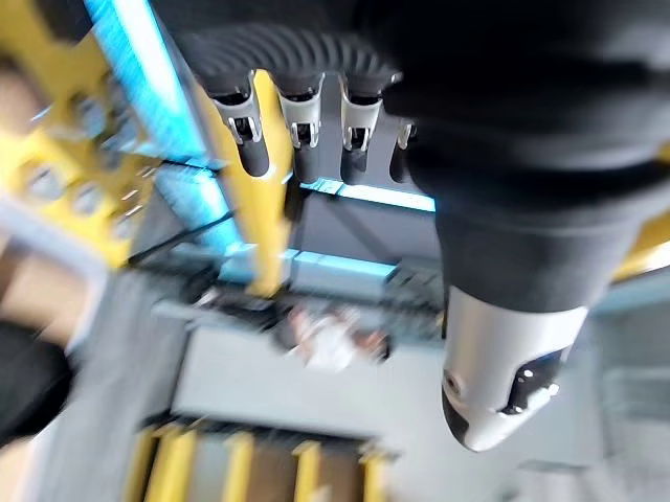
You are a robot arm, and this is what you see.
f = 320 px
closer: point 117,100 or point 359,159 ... point 359,159
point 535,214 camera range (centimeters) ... 8.5
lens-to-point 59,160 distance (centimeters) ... 65.6
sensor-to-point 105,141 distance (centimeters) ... 77.0
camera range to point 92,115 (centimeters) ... 70.5
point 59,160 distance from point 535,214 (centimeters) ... 88.2
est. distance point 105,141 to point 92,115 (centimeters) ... 7.6
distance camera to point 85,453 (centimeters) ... 134.4
